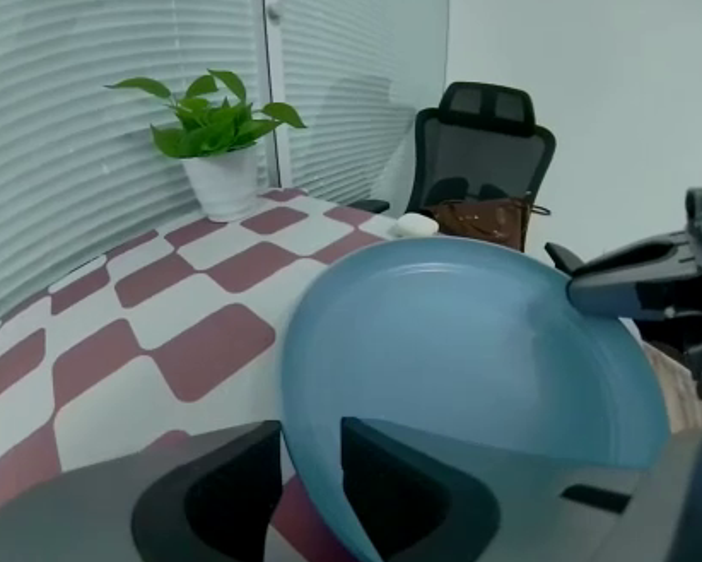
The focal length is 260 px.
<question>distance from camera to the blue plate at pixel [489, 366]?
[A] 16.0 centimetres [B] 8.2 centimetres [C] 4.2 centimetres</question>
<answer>A</answer>
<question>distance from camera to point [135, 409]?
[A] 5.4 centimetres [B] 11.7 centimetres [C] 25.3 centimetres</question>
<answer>B</answer>
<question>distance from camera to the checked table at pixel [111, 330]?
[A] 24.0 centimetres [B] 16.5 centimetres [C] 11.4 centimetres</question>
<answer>B</answer>
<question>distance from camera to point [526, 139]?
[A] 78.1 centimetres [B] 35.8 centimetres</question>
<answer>A</answer>
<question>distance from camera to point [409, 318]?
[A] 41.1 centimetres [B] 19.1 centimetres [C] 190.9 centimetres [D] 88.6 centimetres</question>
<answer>B</answer>
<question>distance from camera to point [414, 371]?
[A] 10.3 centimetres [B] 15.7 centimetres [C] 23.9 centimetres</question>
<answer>B</answer>
